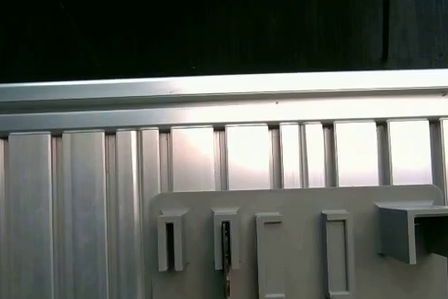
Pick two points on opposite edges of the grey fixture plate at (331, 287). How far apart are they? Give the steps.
Physical size ≈ 20.6 cm
Endpoints: (153, 292), (447, 284)
Size in the image = √((447 - 153)² + (292 - 284)²) = 294 px
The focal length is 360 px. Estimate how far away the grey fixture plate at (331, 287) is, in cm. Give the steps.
Distance = focal length · physical size / size in the image = 360 · 20.6 / 294 = 25.2 cm
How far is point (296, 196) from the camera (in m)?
0.25
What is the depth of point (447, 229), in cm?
22.9
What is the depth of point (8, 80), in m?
1.03
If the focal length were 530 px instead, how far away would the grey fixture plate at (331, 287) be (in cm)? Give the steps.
Distance = focal length · physical size / size in the image = 530 · 20.6 / 294 = 37.1 cm
